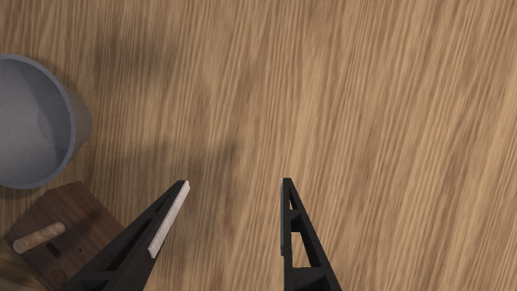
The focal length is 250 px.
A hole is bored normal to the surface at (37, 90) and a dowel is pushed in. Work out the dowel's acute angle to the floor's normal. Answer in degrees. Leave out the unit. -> 58
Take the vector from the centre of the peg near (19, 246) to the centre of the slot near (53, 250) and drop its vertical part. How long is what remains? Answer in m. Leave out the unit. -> 0.02
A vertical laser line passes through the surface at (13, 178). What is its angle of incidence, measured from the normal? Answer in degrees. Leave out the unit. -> 59
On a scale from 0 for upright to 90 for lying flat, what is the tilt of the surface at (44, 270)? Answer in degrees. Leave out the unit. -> 90
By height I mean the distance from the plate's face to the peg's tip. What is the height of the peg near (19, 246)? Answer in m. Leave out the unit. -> 0.03
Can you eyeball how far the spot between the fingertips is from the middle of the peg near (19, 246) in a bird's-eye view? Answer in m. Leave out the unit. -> 0.17
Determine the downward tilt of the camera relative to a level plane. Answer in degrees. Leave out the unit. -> 77
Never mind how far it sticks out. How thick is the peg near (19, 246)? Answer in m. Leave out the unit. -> 0.01
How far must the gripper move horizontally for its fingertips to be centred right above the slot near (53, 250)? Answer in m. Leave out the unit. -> 0.19
